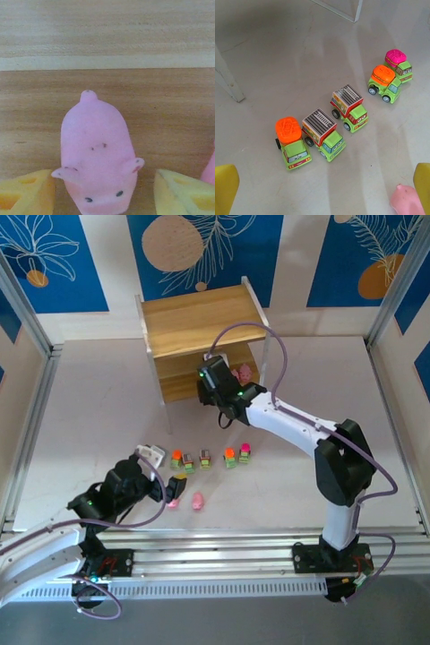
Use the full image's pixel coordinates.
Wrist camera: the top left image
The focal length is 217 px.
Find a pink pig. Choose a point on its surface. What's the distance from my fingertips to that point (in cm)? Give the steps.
Where the fingertips would meet: at (105, 180), depth ~ 9.4 cm
Pink pig: at (97, 152), depth ~ 7.7 cm
Ahead = object depth - fingertip depth = 7.7 - 9.4 = -1.7 cm
Right of the fingertips ~ -0.3 cm
Down from the fingertips ~ -1.6 cm
Total distance = sqrt(ahead**2 + right**2 + down**2) = sqrt((-1.7)**2 + (-0.3)**2 + (-1.6)**2) = 2.4 cm
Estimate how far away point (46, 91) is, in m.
0.121
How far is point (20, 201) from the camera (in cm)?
6.5
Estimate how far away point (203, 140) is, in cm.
10.6
